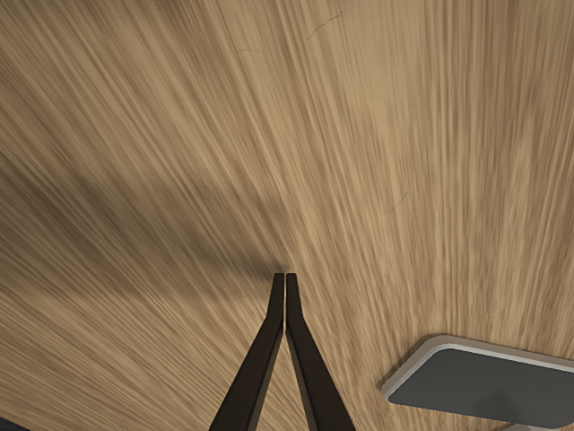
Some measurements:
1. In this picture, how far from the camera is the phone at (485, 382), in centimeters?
About 14.9 cm from the camera.
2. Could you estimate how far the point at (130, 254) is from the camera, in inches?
Estimated at 4.4 in.
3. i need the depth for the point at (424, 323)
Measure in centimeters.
13.3 cm or so.
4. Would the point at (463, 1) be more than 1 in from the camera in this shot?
yes
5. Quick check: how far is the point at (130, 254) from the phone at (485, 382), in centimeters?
Close to 22.3 cm.
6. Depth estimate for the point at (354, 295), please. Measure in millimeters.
Estimated at 123 mm.
